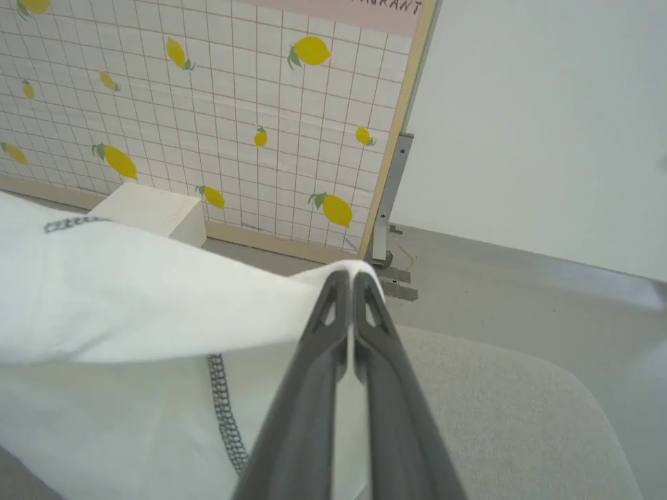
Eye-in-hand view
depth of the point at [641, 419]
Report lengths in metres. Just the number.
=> 0.791
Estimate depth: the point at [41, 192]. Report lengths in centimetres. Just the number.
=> 104.5
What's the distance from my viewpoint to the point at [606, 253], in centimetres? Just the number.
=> 103.9
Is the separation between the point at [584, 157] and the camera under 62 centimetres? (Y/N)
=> N
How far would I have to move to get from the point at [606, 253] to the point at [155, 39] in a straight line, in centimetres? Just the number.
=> 134.3
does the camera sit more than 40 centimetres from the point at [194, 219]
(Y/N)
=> Y
